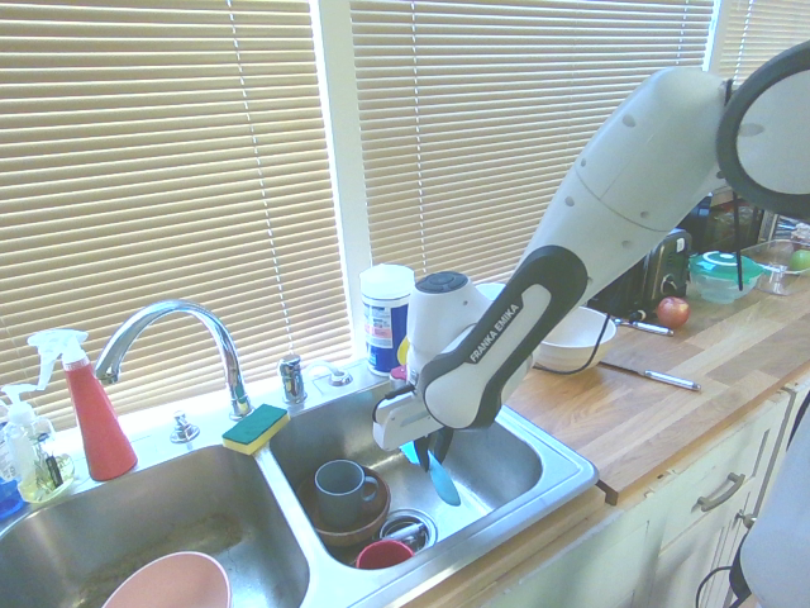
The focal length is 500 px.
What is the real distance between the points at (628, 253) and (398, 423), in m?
0.40
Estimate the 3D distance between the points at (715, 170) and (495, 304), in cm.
21.5
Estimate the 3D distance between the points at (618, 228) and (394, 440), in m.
0.44
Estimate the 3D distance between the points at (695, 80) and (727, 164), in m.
0.07
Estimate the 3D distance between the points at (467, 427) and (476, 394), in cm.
4.9
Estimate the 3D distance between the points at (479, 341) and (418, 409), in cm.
24.1
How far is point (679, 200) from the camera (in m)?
0.42
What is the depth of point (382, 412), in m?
0.70
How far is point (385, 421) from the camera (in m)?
0.70
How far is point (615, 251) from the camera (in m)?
0.45
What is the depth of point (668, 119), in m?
0.39
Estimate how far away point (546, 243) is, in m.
0.47
